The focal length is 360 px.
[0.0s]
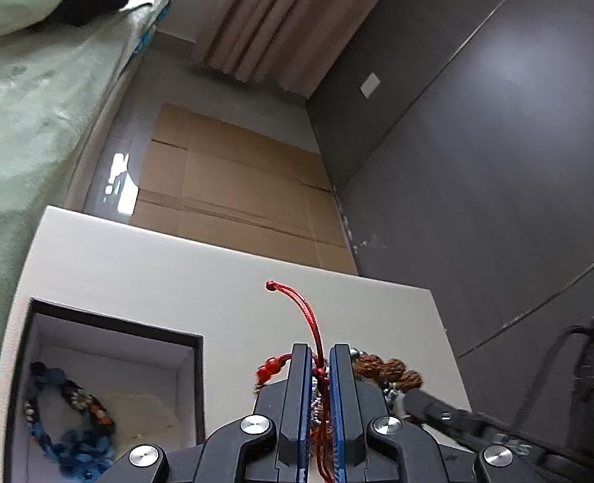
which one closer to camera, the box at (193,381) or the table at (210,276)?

the box

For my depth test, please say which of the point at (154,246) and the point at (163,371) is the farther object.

the point at (154,246)

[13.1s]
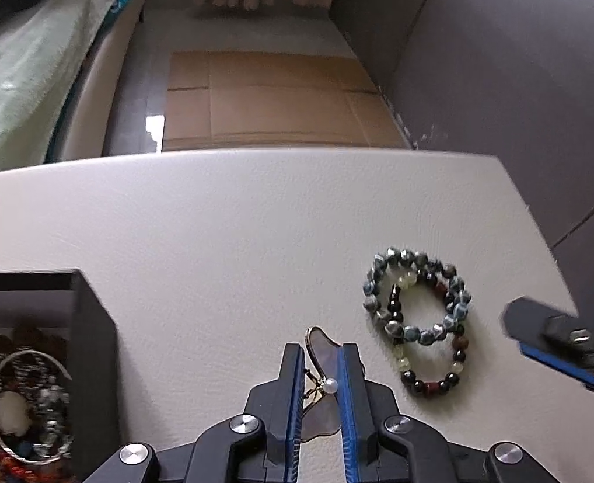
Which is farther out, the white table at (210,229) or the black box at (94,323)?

the white table

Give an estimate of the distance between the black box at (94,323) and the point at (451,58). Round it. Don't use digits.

ninety-one centimetres

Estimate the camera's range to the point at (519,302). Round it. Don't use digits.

twelve centimetres

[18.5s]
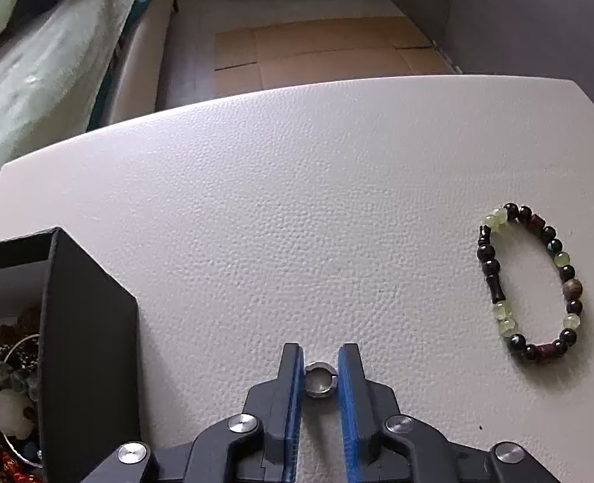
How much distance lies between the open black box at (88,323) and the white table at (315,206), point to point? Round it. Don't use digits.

ten centimetres

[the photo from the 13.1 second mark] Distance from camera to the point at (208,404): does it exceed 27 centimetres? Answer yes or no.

no

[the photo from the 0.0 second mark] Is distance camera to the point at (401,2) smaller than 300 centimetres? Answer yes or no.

yes

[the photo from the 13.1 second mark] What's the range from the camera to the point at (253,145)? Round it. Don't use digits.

eighty-five centimetres

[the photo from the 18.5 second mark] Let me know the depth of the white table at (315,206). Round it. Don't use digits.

fifteen centimetres

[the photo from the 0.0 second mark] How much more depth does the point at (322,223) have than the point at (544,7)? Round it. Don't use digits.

fifty-four centimetres

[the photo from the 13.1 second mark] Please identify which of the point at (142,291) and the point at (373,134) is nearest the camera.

the point at (142,291)

